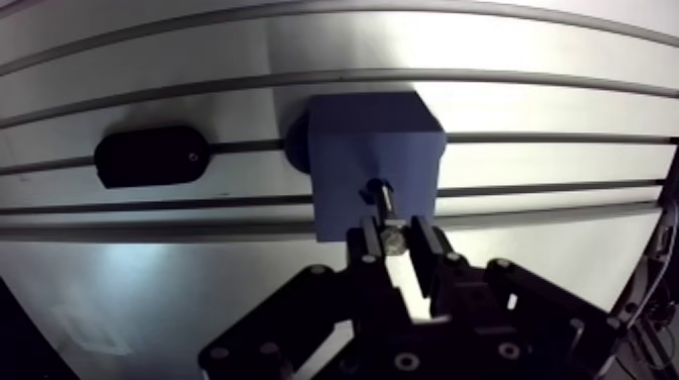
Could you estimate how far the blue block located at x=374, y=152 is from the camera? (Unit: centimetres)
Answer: It's 21.3 centimetres away.
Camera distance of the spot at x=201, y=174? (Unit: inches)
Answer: About 11.4 inches.
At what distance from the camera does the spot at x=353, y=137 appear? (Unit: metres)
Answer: Maybe 0.209 metres.
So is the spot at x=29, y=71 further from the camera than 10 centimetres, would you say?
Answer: Yes
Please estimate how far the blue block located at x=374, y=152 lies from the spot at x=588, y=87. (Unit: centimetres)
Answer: The distance is about 20.4 centimetres.
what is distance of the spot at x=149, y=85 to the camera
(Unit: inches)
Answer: The spot at x=149, y=85 sits about 10.2 inches away.
